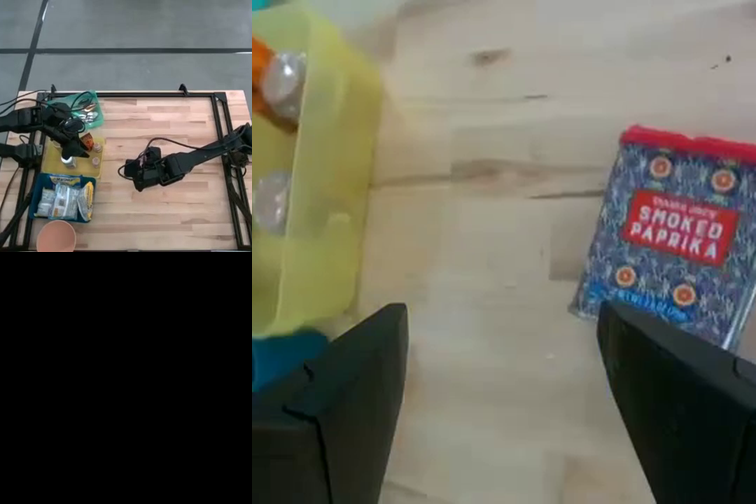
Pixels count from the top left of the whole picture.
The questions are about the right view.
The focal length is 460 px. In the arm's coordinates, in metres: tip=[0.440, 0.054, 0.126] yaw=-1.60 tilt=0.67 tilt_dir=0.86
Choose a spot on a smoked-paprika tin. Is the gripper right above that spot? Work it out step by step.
Smoked-paprika tin: pixel (689, 238)
Going straight down, the gripper lands at: (608, 302)
Offset right in the picture ≈ 0.029 m
Offset up in the picture ≈ 0.025 m
Picture right, in the arm's axes = (cos(yaw), sin(yaw)) = (cos(-1.60), sin(-1.60)) = (-0.029, -1.000)
Picture up, in the arm's axes = (-sin(yaw), cos(yaw)) = (1.000, -0.029)
Move = offset right × picture right + offset up × picture up = 0.029 × (-0.029, -1.000) + 0.025 × (1.000, -0.029) = (0.024, -0.030) m
Target = tip + move = (0.440, 0.054) + (0.024, -0.030) = (0.464, 0.024) m
Distance to move = √(0.024² + (-0.030)²) = 0.038 m
Lined up (within 0.02 m)? 0.038 ≥ 0.02, so no
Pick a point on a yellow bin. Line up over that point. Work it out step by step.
Yellow bin: pixel (325, 252)
Going straight down, the gripper lands at: (608, 302)
Offset right in the picture ≈ -0.167 m
Offset up in the picture ≈ 0.022 m
Picture right, in the arm's axes = (cos(yaw), sin(yaw)) = (cos(-1.60), sin(-1.60)) = (-0.029, -1.000)
Picture up, in the arm's axes = (-sin(yaw), cos(yaw)) = (1.000, -0.029)
Move = offset right × picture right + offset up × picture up = -0.167 × (-0.029, -1.000) + 0.022 × (1.000, -0.029) = (0.027, 0.166) m
Target = tip + move = (0.440, 0.054) + (0.027, 0.166) = (0.467, 0.220) m
Distance to move = √(0.027² + 0.166²) = 0.168 m
Already lined up (within 0.02 m)? 0.168 ≥ 0.02, so no
